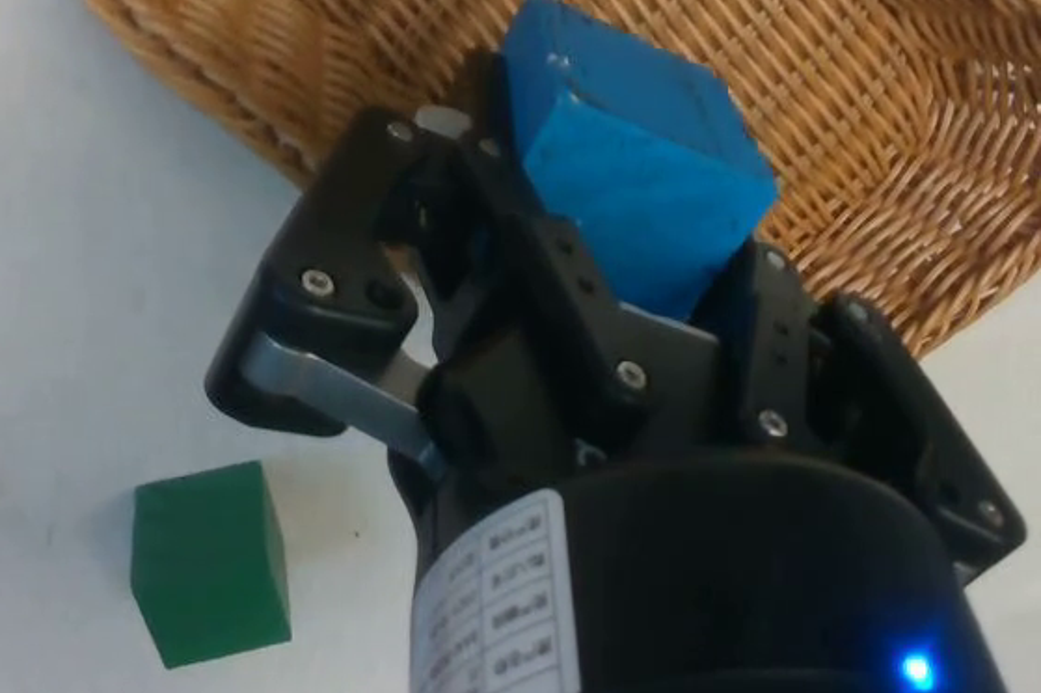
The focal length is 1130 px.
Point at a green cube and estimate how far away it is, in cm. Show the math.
Position in the image: (207, 556)
Edge pixels: (187, 477), (227, 655)
Apparent size = √((227 - 187)² + (655 - 477)²) = 182 px
Physical size ≈ 6.9 cm
Distance from the camera = focal length · physical size / apparent size = 1130 · 6.9 / 182 = 42.8 cm
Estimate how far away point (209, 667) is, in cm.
51.4
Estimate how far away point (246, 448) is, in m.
0.439
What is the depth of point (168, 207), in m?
0.370
